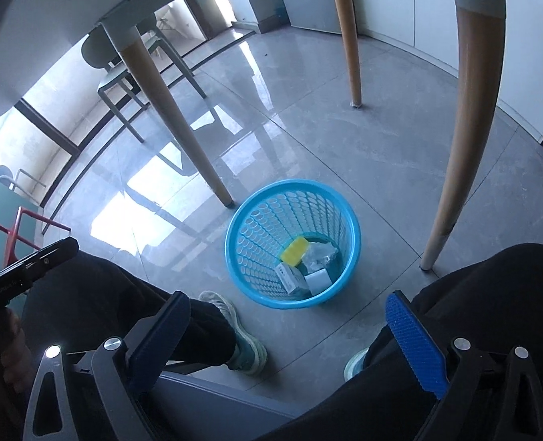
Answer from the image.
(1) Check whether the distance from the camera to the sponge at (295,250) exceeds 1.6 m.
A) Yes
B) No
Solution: B)
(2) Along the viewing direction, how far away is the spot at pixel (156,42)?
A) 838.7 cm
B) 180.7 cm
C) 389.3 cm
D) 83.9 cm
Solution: D)
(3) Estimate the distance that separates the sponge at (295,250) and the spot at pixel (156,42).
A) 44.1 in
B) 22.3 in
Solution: A)
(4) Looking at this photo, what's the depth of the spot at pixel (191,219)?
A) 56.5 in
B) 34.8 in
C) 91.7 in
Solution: B)
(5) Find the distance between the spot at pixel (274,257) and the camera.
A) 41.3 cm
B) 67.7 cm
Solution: B)
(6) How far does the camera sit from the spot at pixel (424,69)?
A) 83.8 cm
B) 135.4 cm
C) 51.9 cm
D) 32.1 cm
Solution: A)
